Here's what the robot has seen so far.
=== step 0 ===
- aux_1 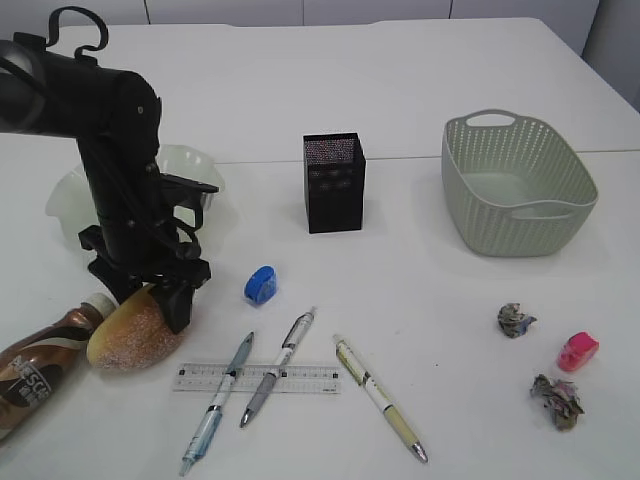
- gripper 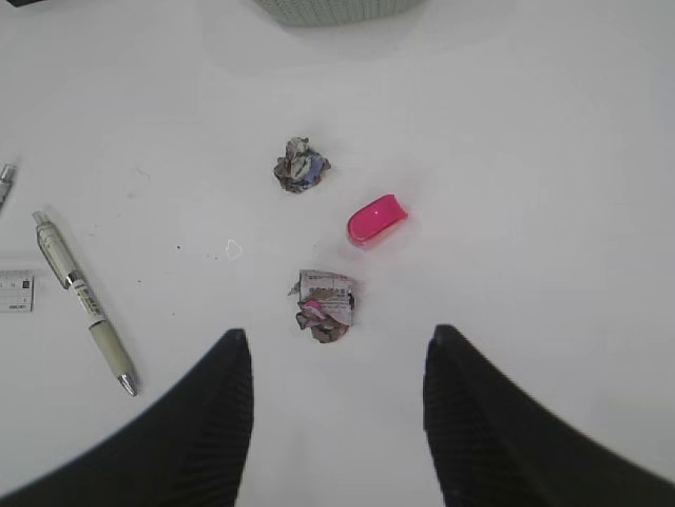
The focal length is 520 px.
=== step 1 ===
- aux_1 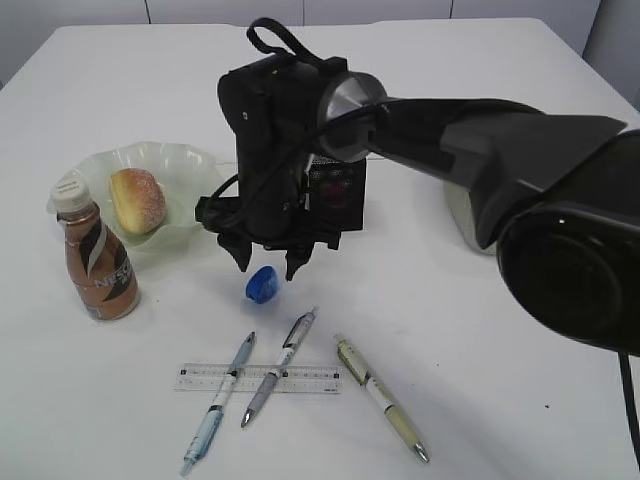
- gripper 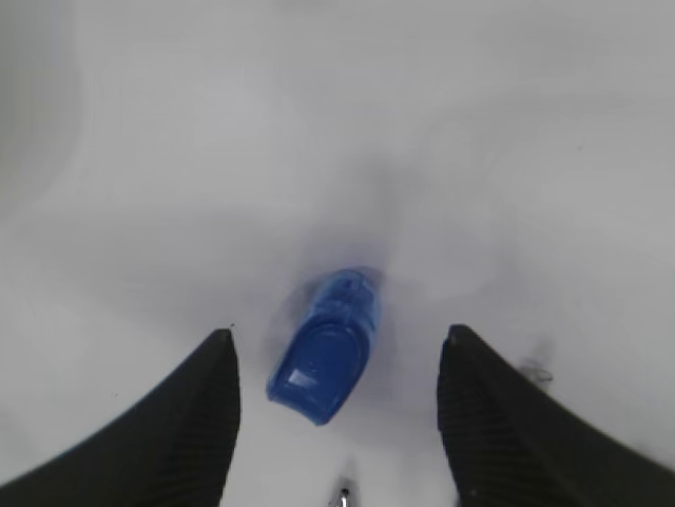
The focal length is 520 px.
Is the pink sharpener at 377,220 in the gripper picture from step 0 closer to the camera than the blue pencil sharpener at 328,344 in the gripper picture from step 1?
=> no
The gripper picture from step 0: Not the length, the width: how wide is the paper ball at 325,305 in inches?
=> approximately 1.4 inches
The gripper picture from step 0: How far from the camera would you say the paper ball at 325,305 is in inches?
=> approximately 12.4 inches
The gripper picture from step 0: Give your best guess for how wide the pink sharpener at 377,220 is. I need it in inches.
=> approximately 0.8 inches
